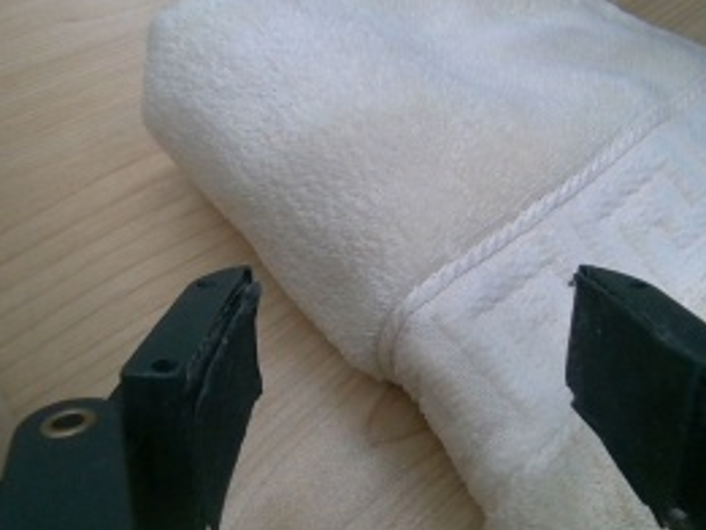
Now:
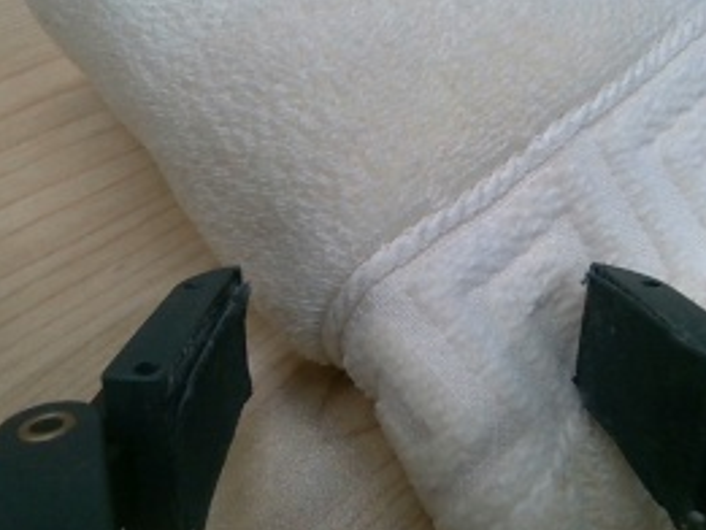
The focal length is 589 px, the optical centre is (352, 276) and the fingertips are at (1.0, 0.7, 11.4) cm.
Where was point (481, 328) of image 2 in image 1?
[487, 341]
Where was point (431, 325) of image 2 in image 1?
[450, 341]
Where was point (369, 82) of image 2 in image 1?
[401, 175]
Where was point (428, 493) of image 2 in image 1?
[458, 462]
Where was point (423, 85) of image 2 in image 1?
[440, 175]
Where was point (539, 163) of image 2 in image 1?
[526, 230]
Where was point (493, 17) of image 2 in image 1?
[488, 132]
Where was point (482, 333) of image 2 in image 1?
[488, 345]
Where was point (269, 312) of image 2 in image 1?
[338, 341]
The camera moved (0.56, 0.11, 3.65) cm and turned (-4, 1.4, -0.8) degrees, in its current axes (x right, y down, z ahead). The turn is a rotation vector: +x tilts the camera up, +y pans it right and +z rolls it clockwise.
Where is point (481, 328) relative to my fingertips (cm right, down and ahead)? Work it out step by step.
Match in image 1: (487, 341)
Lens distortion: too large to triangulate
Estimated depth ≈ 9.0 cm
Right of the camera = (x − centre x) × depth / focal length = (481 − 352) × 9.0 / 589 = 2.0 cm
Down from the camera = (y − centre y) × depth / focal length = (328 − 276) × 9.0 / 589 = 0.8 cm
Offset = (right, down, depth) − fingertips = (2.0, 0.8, 9.0) − (1.0, 0.7, 11.4) = (1.0, 0.1, -2.4) cm
Between the fingers? yes
